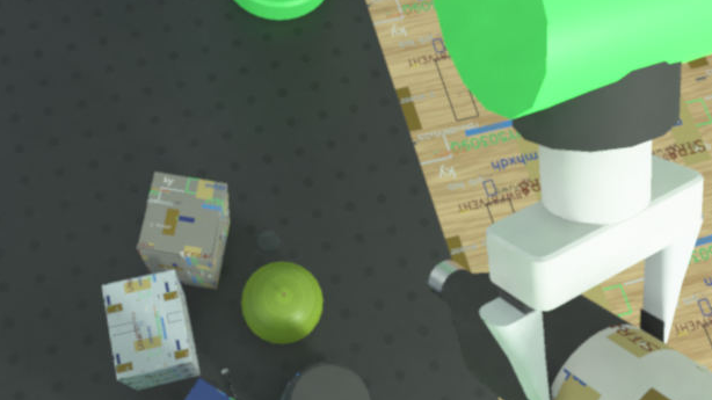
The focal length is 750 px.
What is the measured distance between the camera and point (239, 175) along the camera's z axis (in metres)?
0.83

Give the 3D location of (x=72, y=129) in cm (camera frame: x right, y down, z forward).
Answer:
(-31.6, -7.9, 81.5)

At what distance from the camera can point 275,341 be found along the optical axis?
0.73m

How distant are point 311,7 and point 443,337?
410mm

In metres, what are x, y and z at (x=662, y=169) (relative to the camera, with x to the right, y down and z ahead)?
(0.168, -0.017, 0.429)

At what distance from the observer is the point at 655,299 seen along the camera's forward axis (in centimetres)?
47.3

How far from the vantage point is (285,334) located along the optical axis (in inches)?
28.47

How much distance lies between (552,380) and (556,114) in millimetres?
177

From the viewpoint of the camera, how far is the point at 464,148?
184.7 centimetres

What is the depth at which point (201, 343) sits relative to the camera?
765 millimetres

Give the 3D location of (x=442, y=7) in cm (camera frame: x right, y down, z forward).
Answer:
(4.3, -9.6, 38.0)

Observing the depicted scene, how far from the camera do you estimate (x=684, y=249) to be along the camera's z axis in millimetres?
454

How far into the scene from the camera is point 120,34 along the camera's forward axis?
2.816ft

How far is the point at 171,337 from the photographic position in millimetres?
640
